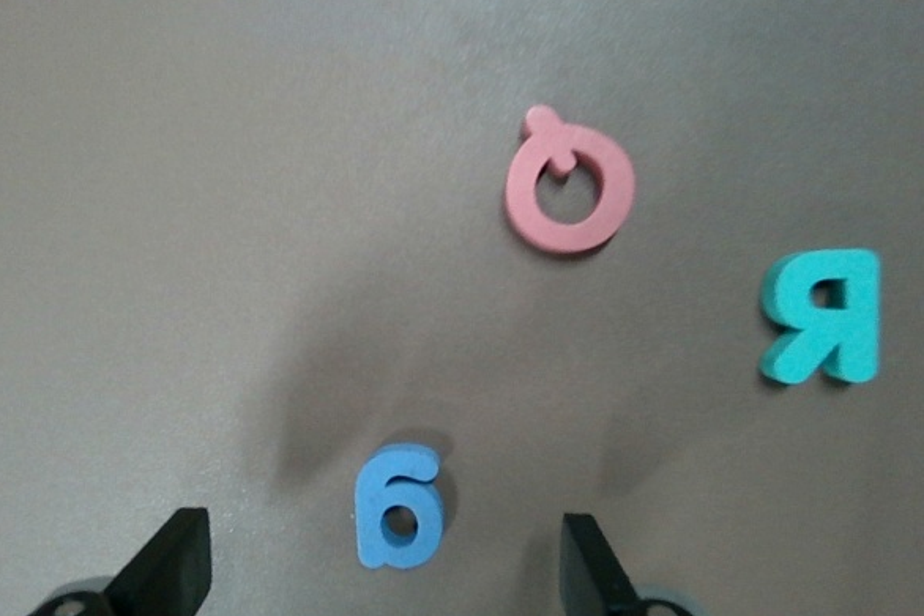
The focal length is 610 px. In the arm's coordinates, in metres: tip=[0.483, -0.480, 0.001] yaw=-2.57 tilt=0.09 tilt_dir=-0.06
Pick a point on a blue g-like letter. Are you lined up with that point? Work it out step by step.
Blue g-like letter: pixel (396, 508)
Spot straight below the gripper: (386, 540)
Offset right in the picture ≈ 0.002 m
Offset up in the picture ≈ 0.007 m
Picture right, in the arm's axes = (cos(yaw), sin(yaw)) = (cos(-2.57), sin(-2.57)) = (-0.841, -0.541)
Picture up, in the arm's axes = (-sin(yaw), cos(yaw)) = (0.541, -0.841)
Move = offset right × picture right + offset up × picture up = 0.002 × (-0.841, -0.541) + 0.007 × (0.541, -0.841) = (0.002, -0.007) m
New position = tip + move = (0.483, -0.480) + (0.002, -0.007) = (0.485, -0.487) m
Length of the move = √(0.002² + (-0.007)²) = 0.007 m
Lined up (within 0.02 m)? 0.007 < 0.02, so yes
